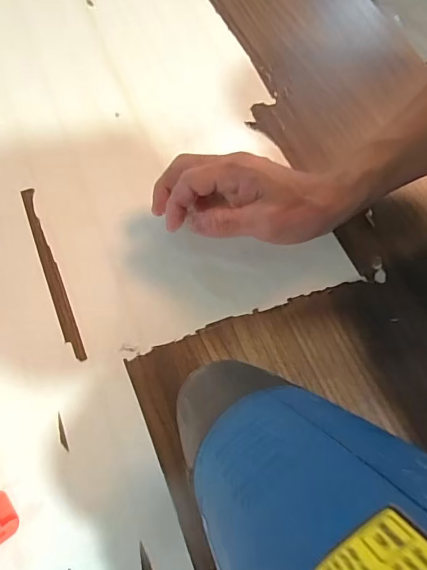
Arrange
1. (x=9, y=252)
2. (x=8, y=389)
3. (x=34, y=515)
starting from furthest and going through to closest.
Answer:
(x=9, y=252), (x=8, y=389), (x=34, y=515)

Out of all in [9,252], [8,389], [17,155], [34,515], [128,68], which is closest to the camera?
[34,515]

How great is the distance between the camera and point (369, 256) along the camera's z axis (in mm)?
363

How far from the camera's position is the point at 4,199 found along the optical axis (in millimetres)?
368

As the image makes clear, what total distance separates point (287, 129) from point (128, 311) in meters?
0.24

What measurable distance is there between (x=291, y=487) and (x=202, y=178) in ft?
0.81

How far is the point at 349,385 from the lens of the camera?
0.32 metres

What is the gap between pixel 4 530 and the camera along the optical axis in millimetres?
249

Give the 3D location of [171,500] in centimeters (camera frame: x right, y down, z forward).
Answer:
(-3.0, 14.7, 27.7)

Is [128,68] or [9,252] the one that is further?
[128,68]

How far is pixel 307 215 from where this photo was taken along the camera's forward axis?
306 millimetres

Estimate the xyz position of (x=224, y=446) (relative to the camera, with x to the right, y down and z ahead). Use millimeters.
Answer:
(3, 55, 140)

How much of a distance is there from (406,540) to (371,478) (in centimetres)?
1.8

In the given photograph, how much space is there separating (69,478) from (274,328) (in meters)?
0.18

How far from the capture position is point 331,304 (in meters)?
0.34

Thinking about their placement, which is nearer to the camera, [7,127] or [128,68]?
[7,127]

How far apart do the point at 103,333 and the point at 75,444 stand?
3.28 inches

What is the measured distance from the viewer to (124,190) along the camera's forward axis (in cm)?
37.1

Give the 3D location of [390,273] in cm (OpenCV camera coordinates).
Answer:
(14.4, -0.7, 35.9)

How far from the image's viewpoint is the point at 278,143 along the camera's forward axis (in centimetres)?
41.2

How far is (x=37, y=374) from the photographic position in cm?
30.3

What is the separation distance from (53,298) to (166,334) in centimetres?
9.7

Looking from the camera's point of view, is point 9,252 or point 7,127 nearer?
point 9,252
